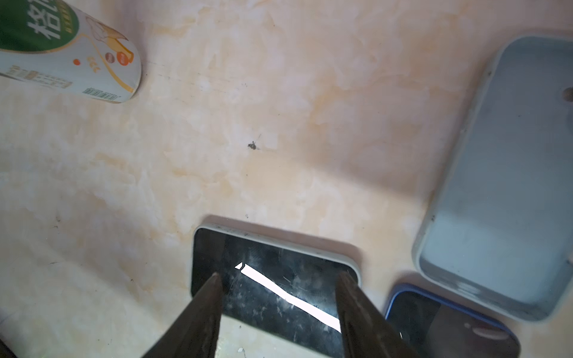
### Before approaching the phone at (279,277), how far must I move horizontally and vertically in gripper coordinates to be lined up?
Left: 0.1 centimeters, then down: 5.9 centimeters.

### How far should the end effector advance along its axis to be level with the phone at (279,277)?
5.0 centimeters.

